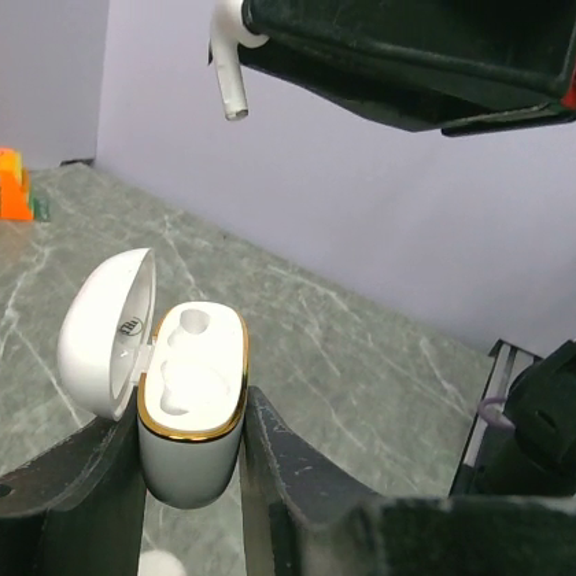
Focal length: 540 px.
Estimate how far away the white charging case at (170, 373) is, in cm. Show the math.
True span ≈ 5.0 cm
Opposite edges: (90, 277), (236, 453)
Span in pixels = √((236 - 90)² + (453 - 277)²) = 229 px
Depth = focal length · true span / span in pixels = 540 · 5.0 / 229 = 11.8 cm
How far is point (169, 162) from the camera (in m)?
0.86
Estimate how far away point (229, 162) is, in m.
0.80
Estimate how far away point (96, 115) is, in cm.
90.3
